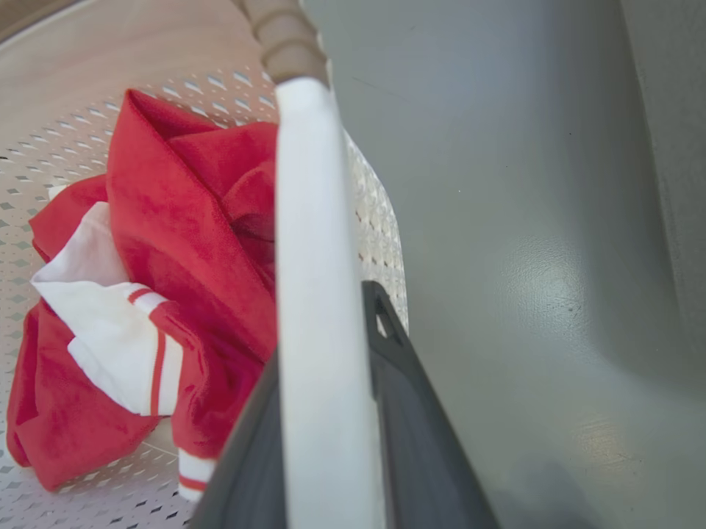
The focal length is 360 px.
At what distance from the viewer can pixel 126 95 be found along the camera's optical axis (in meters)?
0.139

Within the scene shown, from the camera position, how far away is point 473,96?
0.211 metres

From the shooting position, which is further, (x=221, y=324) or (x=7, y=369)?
(x=7, y=369)

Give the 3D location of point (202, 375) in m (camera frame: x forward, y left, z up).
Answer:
(0.119, 0.052, -0.038)

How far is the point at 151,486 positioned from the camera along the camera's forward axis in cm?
19.4

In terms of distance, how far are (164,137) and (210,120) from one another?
2.2 cm

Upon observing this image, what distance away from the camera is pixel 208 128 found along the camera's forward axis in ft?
0.512

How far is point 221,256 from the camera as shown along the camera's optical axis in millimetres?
134

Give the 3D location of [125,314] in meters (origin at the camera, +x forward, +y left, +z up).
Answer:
(0.148, 0.099, -0.022)

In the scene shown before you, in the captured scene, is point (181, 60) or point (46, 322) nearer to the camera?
point (181, 60)

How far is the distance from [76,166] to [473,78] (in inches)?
9.26

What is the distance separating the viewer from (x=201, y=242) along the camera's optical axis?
0.440 feet

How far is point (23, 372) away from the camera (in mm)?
203

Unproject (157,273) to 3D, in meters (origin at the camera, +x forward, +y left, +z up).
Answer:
(0.141, 0.080, -0.004)

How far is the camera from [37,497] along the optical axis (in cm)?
17.7

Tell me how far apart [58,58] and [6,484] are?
229 mm

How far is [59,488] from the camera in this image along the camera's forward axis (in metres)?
0.184

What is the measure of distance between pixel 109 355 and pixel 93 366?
0.82 inches

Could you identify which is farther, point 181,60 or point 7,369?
point 7,369

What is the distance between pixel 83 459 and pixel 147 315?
0.119 meters

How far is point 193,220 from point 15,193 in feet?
0.498
